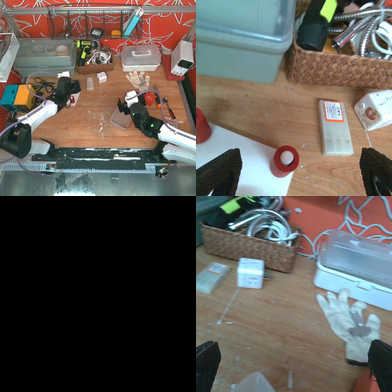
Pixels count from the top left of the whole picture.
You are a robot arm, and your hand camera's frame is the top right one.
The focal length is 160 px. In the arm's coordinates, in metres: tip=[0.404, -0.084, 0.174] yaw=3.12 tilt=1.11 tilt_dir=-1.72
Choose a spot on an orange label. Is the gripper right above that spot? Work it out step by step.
Orange label: at (333, 111)
Going straight down, the gripper lands at: (274, 188)
Offset right in the image ≈ 0.092 m
Offset up in the image ≈ 0.126 m
Image right, in the arm's axes = (cos(yaw), sin(yaw)) = (cos(3.12), sin(3.12)) = (-1.000, 0.022)
Image up, in the arm's axes = (-sin(yaw), cos(yaw)) = (-0.022, -1.000)
Move = offset right × image right + offset up × image up = 0.092 × (-1.000, 0.022) + 0.126 × (-0.022, -1.000) = (-0.095, -0.124) m
Target = tip + move = (0.404, -0.084) + (-0.095, -0.124) = (0.309, -0.208) m
Distance to move = √((-0.095)² + (-0.124)²) = 0.156 m
Lined up (within 0.02 m)? 0.156 ≥ 0.02, so no
